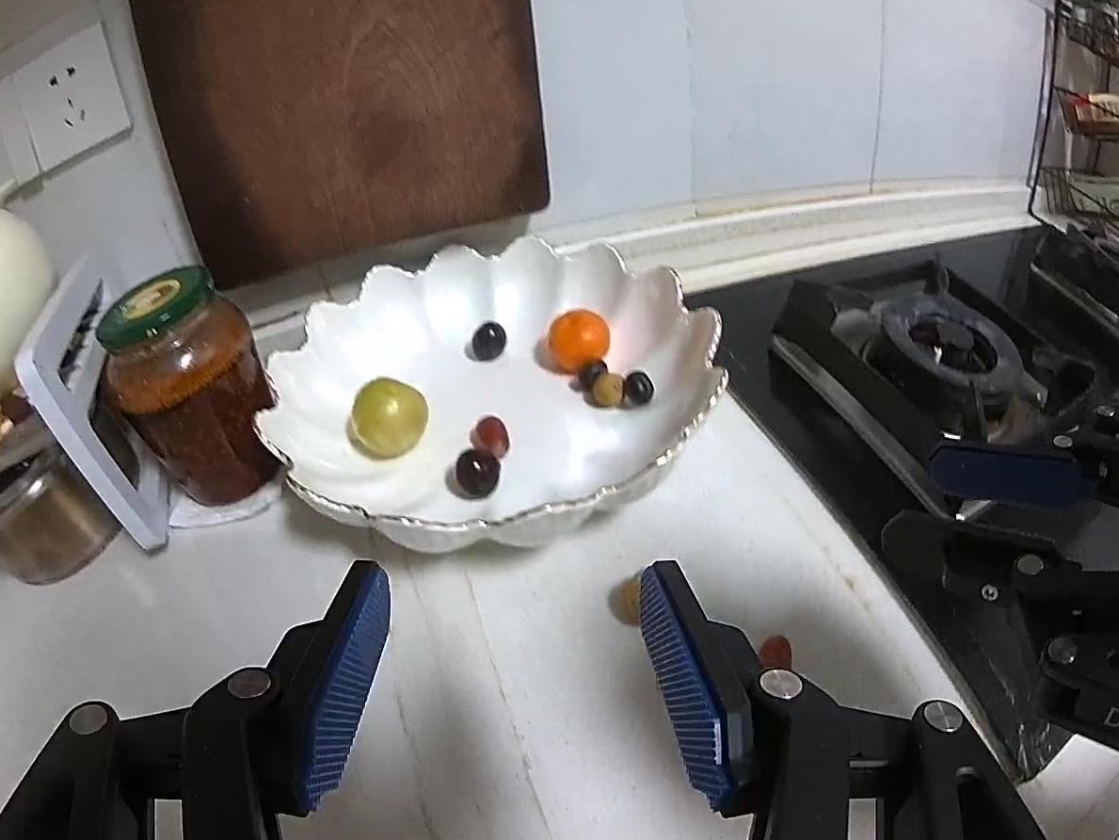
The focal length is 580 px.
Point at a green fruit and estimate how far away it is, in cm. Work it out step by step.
Pixel: (388, 417)
Endpoints: (374, 460), (400, 382)
Apparent size = sqrt((400 - 374)**2 + (460 - 382)**2) = 82 px
Physical size ~ 5.1 cm
Distance from the camera = focal length * physical size / apparent size = 580 * 5.1 / 82 = 36.1 cm
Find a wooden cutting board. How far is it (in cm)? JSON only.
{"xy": [332, 30], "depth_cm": 30.3}
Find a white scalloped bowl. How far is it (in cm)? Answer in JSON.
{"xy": [643, 482], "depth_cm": 26.0}
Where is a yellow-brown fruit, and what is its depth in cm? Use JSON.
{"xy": [623, 597], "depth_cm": 28.1}
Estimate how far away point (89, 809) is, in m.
0.05
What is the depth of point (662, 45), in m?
0.39
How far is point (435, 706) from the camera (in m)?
0.25
